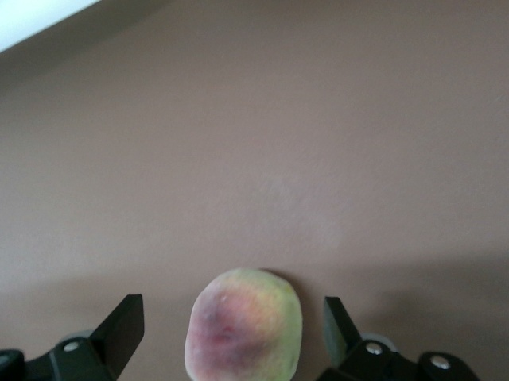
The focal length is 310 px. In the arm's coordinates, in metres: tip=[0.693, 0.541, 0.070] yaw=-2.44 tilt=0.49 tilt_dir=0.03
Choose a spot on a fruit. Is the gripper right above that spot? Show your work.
Fruit: pixel (244, 333)
Spot straight below the gripper: (243, 300)
Offset right in the picture ~ 0.003 m
Offset up in the picture ~ -0.017 m
Picture right, in the arm's axes = (cos(yaw), sin(yaw)) = (cos(-2.44), sin(-2.44)) = (-0.764, -0.645)
Picture up, in the arm's axes = (-sin(yaw), cos(yaw)) = (0.645, -0.764)
Move = offset right * picture right + offset up * picture up = 0.003 * (-0.764, -0.645) + (-0.017) * (0.645, -0.764) = (-0.013, 0.011) m
Goal = tip + move = (0.693, 0.541) + (-0.013, 0.011) = (0.680, 0.552) m
Distance to move = sqrt((-0.013)**2 + 0.011**2) = 0.017 m
Lined up (within 0.02 m)? 0.017 < 0.02, so yes
